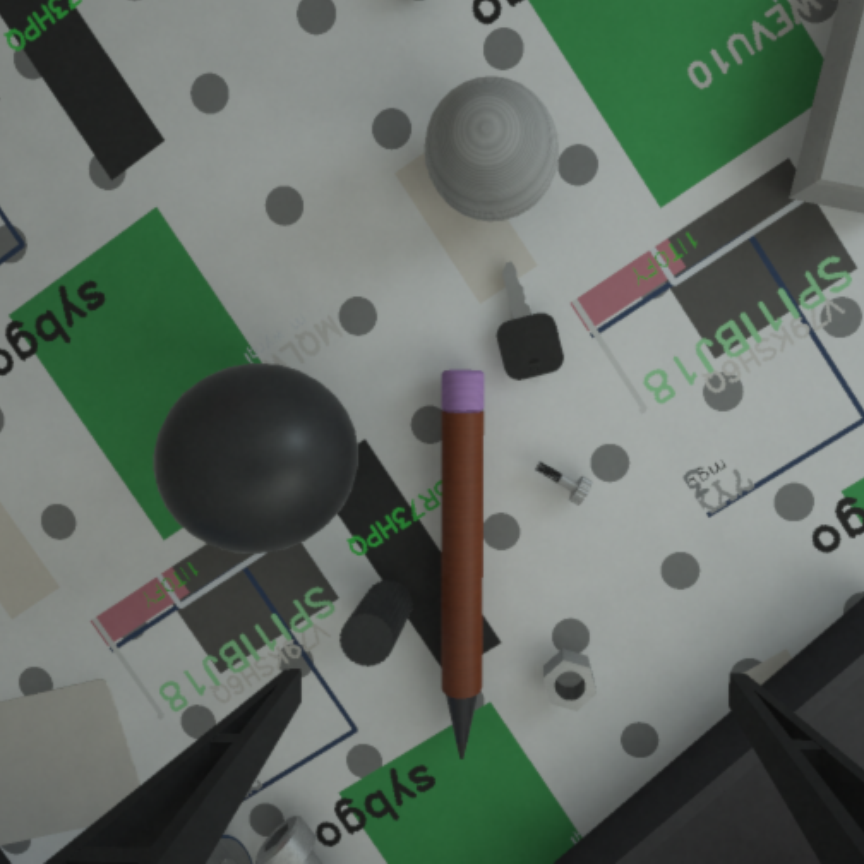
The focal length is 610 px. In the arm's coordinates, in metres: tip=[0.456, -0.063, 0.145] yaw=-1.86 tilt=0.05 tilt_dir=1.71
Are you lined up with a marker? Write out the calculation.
Marker: at (462, 546)
Where the gripper would land: (526, 525)
Gap right in the picture ≈ -0.021 m
Gap up in the picture ≈ -0.003 m
Picture right, in the arm's axes = (cos(yaw), sin(yaw)) = (cos(-1.86), sin(-1.86)) = (-0.285, -0.958)
Picture up, in the arm's axes = (-sin(yaw), cos(yaw)) = (0.958, -0.285)
Move = gap right × picture right + gap up × picture up = -0.021 × (-0.285, -0.958) + (-0.003) × (0.958, -0.285) = (0.003, 0.021) m
New position = tip + move = (0.456, -0.063) + (0.003, 0.021) = (0.459, -0.042) m
Distance to move = √(0.003² + 0.021²) = 0.021 m
Lined up (within 0.02 m)? 0.021 ≥ 0.02, so no
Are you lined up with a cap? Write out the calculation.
Cap: at (376, 623)
Where the gripper would land: (526, 525)
Gap right in the picture ≈ -0.045 m
Gap up in the picture ≈ -0.023 m
Picture right, in the arm's axes = (cos(yaw), sin(yaw)) = (cos(-1.86), sin(-1.86)) = (-0.285, -0.958)
Picture up, in the arm's axes = (-sin(yaw), cos(yaw)) = (0.958, -0.285)
Move = gap right × picture right + gap up × picture up = -0.045 × (-0.285, -0.958) + (-0.023) × (0.958, -0.285) = (-0.009, 0.050) m
New position = tip + move = (0.456, -0.063) + (-0.009, 0.050) = (0.447, -0.013) m
Distance to move = √((-0.009)² + 0.050²) = 0.051 m
Lined up (within 0.02 m)? 0.051 ≥ 0.02, so no
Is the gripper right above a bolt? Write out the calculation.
Bolt: at (568, 482)
Where the gripper would land: (526, 525)
Gap right in the picture ≈ 0.014 m
Gap up in the picture ≈ 0.017 m
Picture right, in the arm's axes = (cos(yaw), sin(yaw)) = (cos(-1.86), sin(-1.86)) = (-0.285, -0.958)
Picture up, in the arm's axes = (-sin(yaw), cos(yaw)) = (0.958, -0.285)
Move = gap right × picture right + gap up × picture up = 0.014 × (-0.285, -0.958) + 0.017 × (0.958, -0.285) = (0.012, -0.018) m
New position = tip + move = (0.456, -0.063) + (0.012, -0.018) = (0.468, -0.081) m
Distance to move = √(0.012² + (-0.018)²) = 0.022 m
Lined up (within 0.02 m)? 0.022 ≥ 0.02, so no
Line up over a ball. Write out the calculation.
Ball: at (256, 458)
Where the gripper would land: (526, 525)
Gap right in the picture ≈ -0.069 m
Gap up in the picture ≈ 0.033 m
Picture right, in the arm's axes = (cos(yaw), sin(yaw)) = (cos(-1.86), sin(-1.86)) = (-0.285, -0.958)
Picture up, in the arm's axes = (-sin(yaw), cos(yaw)) = (0.958, -0.285)
Move = gap right × picture right + gap up × picture up = -0.069 × (-0.285, -0.958) + 0.033 × (0.958, -0.285) = (0.051, 0.057) m
New position = tip + move = (0.456, -0.063) + (0.051, 0.057) = (0.507, -0.006) m
Distance to move = √(0.051² + 0.057²) = 0.076 m
Lined up before the move (within 0.02 m)? 0.076 ≥ 0.02, so no
